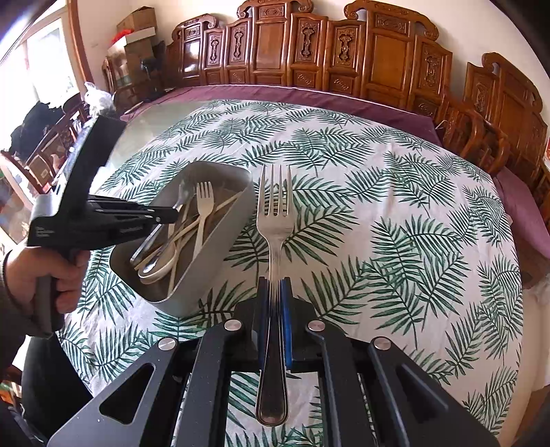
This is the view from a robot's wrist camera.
Looking through the camera, the metal fork at (275,220) is about 15.1 cm away.
The segment joining the metal fork at (275,220) and the point at (376,128) has a length of 48.2 cm.
The point at (306,117) appears at a camera distance of 49.1 cm.
In this image, the depth of the point at (364,299) is roughly 21.8 cm.
In the real scene, the point at (364,299) and the point at (303,232) are separated by 11.7 cm, point to point.
The distance of the point at (407,140) from the point at (402,244) is about 35.0 cm.
